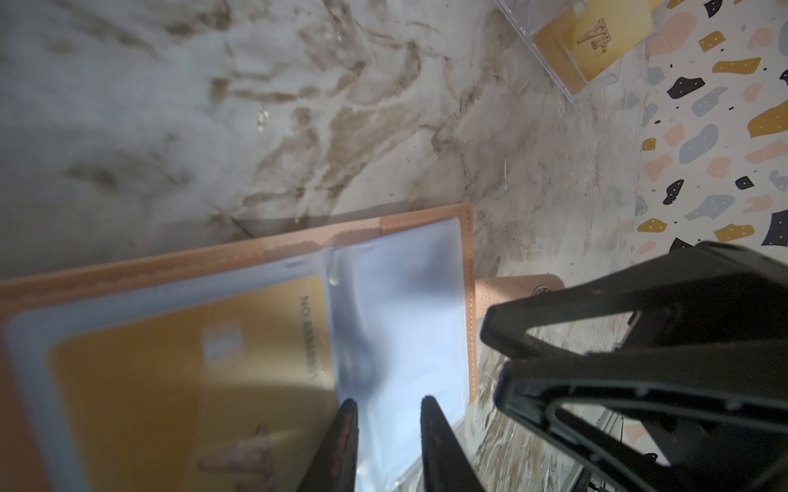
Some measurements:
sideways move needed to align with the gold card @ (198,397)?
Left: 46 millimetres
